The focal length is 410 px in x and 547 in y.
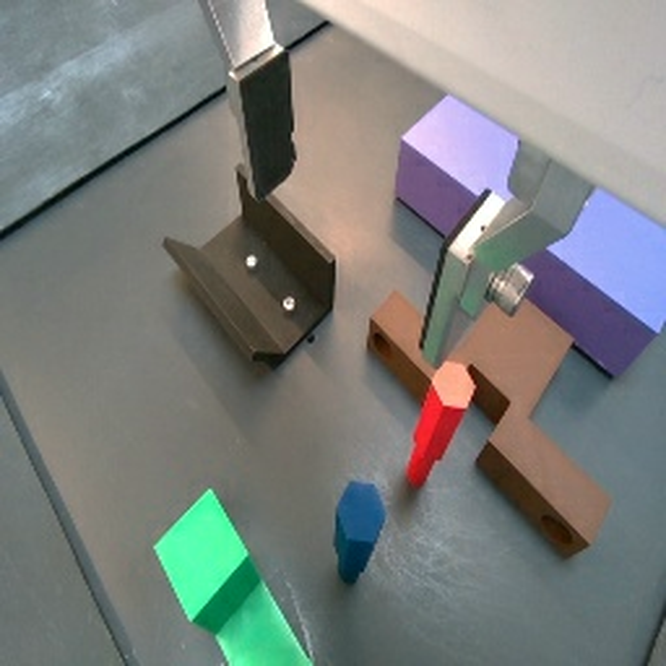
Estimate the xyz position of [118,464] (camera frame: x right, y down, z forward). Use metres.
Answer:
(-0.152, 0.073, 0.296)

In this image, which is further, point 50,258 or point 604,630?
point 50,258

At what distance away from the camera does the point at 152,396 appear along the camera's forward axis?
0.319 m

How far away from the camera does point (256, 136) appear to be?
15.6 cm

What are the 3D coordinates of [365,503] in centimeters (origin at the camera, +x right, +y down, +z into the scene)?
(1.8, 5.8, 18.5)

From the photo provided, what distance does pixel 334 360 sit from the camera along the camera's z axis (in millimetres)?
333

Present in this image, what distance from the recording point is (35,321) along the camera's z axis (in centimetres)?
35.0

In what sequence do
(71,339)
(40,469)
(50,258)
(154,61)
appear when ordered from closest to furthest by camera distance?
(40,469) < (71,339) < (50,258) < (154,61)

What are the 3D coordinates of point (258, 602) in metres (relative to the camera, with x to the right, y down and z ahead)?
(-0.034, 0.104, 0.208)

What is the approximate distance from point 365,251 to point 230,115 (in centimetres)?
21.8

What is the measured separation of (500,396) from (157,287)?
29.5cm

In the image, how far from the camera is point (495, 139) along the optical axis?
369 millimetres

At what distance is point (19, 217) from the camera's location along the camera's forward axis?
0.394 meters

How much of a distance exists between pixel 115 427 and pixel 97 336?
0.071m

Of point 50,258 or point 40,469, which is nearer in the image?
point 40,469

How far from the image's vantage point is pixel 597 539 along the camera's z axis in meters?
0.273

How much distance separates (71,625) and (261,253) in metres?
0.246

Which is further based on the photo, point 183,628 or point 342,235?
point 342,235

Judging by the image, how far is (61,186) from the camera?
0.409 m

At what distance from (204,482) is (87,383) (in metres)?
0.121

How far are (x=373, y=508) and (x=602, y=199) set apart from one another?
0.970 feet

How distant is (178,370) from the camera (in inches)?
12.96

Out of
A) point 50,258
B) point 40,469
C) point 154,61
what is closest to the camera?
point 40,469
